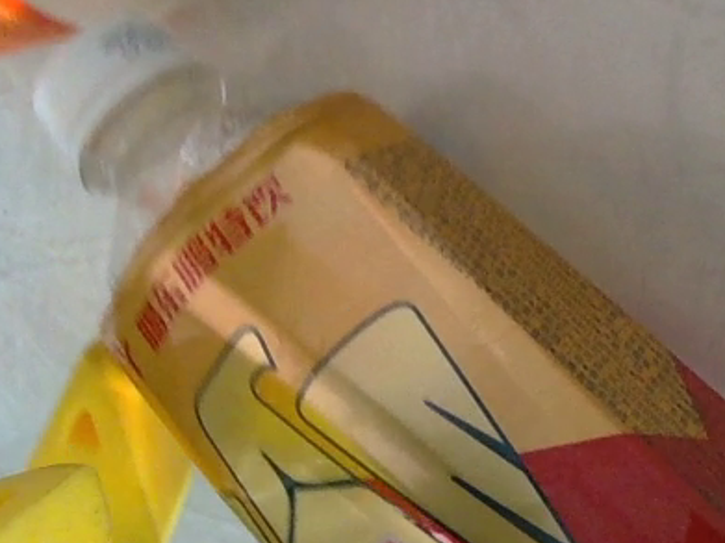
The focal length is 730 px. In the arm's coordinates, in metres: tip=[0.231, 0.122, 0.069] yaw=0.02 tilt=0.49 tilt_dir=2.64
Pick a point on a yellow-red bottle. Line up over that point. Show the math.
Yellow-red bottle: pixel (405, 336)
Spot straight below the gripper: (449, 490)
Offset right in the image ≈ -0.009 m
Offset up in the image ≈ 0.019 m
Image right, in the arm's axes = (cos(yaw), sin(yaw)) = (cos(0.02), sin(0.02)) = (1.000, 0.020)
Image up, in the arm's axes = (-sin(yaw), cos(yaw)) = (-0.020, 1.000)
Move = offset right × image right + offset up × image up = -0.009 × (1.000, 0.020) + 0.019 × (-0.020, 1.000) = (-0.009, 0.019) m
New position = tip + move = (0.231, 0.122) + (-0.009, 0.019) = (0.222, 0.141) m
Distance to move = √((-0.009)² + 0.019²) = 0.021 m
Lined up before the move (within 0.02 m)? 0.021 ≥ 0.02, so no
